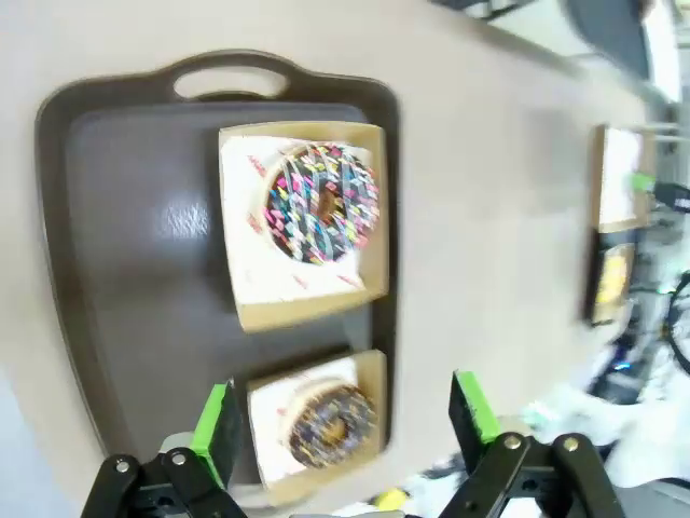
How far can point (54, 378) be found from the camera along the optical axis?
0.240m

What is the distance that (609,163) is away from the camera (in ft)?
1.851

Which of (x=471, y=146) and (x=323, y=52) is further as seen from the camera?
(x=471, y=146)

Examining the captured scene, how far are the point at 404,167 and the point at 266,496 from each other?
1.201ft

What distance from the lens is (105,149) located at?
0.765 feet

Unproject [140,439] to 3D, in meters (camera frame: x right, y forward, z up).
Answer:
(-0.176, 0.283, -0.153)

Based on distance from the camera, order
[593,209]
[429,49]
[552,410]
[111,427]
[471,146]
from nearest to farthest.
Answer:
[111,427] → [429,49] → [471,146] → [593,209] → [552,410]

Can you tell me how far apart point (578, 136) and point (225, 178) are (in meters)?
0.560

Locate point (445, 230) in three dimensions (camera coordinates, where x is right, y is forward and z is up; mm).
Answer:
(111, 415, 37)

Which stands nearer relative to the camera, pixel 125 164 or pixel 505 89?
pixel 125 164

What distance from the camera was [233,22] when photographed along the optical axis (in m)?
0.259

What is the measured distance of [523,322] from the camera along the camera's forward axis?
1.773 feet

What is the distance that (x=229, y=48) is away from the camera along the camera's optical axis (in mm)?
263

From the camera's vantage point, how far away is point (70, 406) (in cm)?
24.9

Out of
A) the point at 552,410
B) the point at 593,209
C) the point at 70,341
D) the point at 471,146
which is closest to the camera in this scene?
the point at 70,341

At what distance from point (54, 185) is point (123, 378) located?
158mm

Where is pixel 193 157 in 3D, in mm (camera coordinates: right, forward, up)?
(-111, 268, 79)

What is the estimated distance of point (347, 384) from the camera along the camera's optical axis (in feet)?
1.156

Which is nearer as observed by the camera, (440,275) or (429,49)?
(429,49)

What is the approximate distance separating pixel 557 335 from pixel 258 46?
25.30 inches

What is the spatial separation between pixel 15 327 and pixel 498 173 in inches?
20.37

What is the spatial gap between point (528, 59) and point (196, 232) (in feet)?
1.535

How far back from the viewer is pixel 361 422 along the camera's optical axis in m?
0.362
